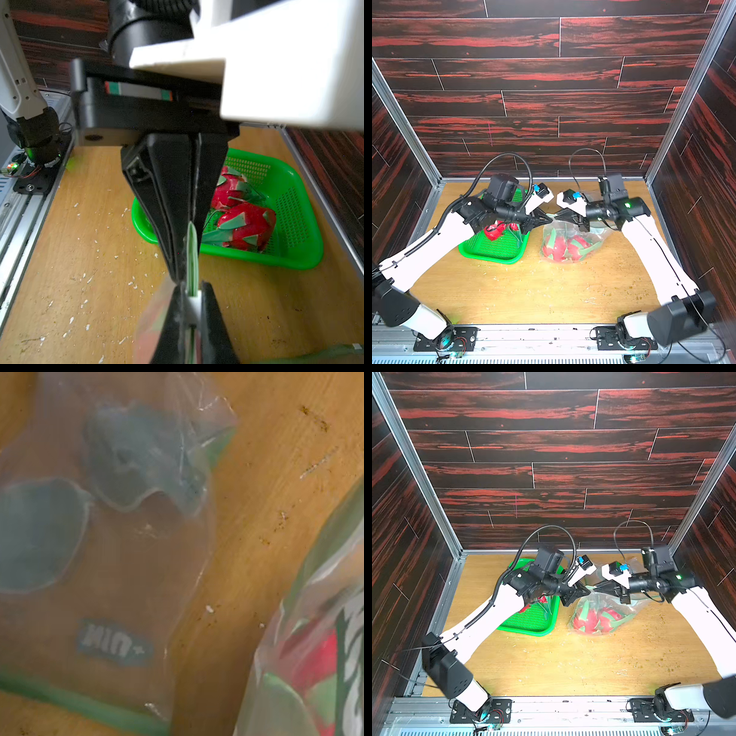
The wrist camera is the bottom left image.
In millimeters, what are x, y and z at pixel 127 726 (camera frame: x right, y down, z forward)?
(-34, 118, 410)

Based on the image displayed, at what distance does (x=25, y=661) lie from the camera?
0.446m

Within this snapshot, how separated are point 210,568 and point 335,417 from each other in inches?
8.59

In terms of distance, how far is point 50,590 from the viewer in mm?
470

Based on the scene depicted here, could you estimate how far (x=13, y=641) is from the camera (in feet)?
1.484

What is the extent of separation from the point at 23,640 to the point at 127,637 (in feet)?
0.235

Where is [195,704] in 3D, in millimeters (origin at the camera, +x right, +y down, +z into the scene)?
(13, 108, 411)

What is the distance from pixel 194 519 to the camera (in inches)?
19.21

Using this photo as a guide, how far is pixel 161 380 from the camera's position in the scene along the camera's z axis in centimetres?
45.6

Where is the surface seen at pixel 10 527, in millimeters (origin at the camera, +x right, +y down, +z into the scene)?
(-128, -20, 498)

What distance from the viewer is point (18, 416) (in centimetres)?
58.4

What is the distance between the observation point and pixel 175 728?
0.404m

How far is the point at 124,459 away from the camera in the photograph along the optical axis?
0.487 m

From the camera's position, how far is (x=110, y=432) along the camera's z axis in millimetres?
501

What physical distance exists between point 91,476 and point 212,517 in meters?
0.106
